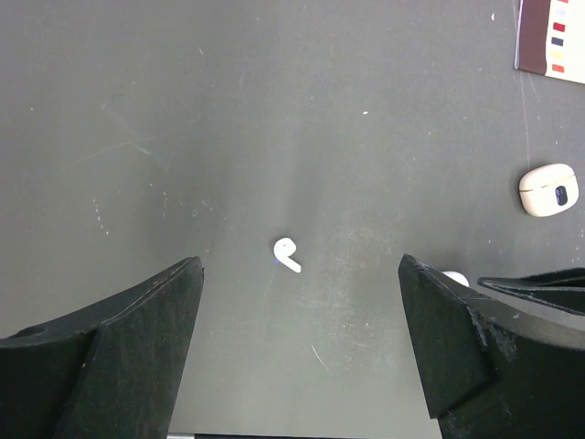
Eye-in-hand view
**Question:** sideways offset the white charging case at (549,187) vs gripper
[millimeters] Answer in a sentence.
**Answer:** Taken left-right from the claw, the white charging case at (549,187) is located 227 millimeters right.

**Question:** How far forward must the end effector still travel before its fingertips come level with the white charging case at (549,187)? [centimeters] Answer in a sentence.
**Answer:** Depth-wise, along the approach, the white charging case at (549,187) lies in front of the fingers by 15.0 centimeters.

